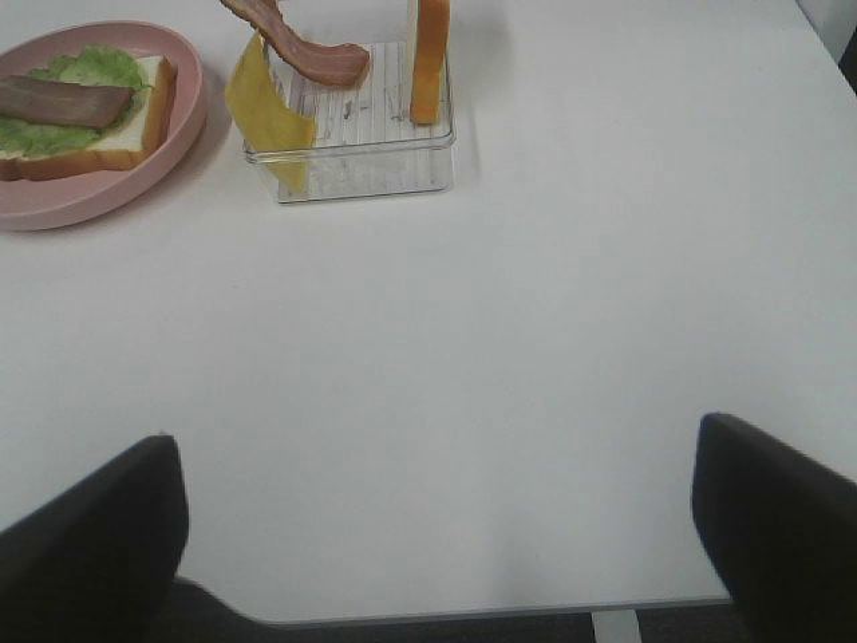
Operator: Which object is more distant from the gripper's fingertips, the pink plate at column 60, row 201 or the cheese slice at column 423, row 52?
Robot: the pink plate
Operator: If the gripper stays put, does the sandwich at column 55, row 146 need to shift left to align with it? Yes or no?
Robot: no
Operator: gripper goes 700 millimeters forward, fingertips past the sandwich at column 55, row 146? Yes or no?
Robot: yes
